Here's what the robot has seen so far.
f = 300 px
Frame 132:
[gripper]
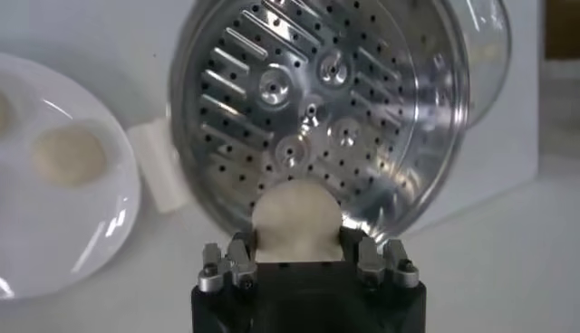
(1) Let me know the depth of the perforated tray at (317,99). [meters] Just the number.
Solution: 0.332
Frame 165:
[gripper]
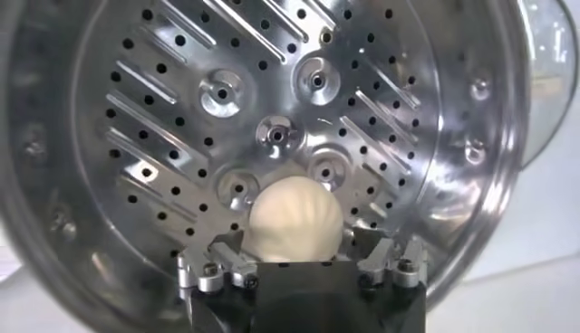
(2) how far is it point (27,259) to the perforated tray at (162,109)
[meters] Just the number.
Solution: 0.114
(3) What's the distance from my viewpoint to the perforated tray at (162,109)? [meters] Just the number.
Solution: 0.207
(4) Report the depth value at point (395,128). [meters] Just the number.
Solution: 0.252
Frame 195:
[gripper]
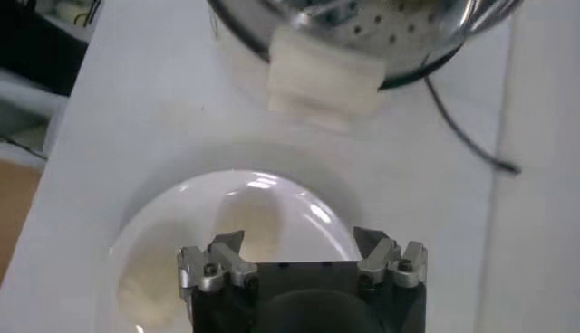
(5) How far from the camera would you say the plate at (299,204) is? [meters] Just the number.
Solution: 0.372
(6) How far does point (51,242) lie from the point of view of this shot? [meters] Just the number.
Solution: 0.345
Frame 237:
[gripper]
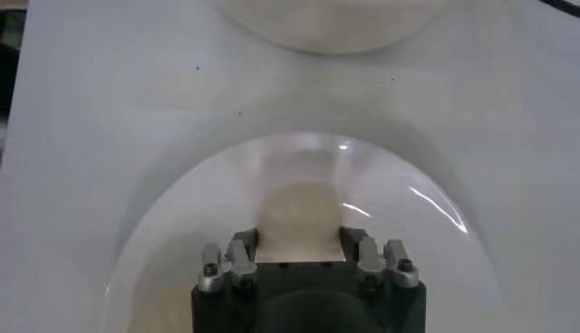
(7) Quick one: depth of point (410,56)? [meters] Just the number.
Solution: 0.299
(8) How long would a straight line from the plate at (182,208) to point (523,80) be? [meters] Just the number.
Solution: 0.355
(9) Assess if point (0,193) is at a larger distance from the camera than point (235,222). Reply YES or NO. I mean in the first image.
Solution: YES
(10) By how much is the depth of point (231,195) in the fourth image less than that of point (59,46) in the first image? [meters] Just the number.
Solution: 0.124
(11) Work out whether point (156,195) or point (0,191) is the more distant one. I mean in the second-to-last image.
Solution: point (0,191)
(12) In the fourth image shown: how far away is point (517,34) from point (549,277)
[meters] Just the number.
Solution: 0.246
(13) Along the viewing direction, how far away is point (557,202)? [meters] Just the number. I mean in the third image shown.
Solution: 0.375
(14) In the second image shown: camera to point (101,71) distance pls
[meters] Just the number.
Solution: 0.189
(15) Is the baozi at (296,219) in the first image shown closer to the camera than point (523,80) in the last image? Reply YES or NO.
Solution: YES
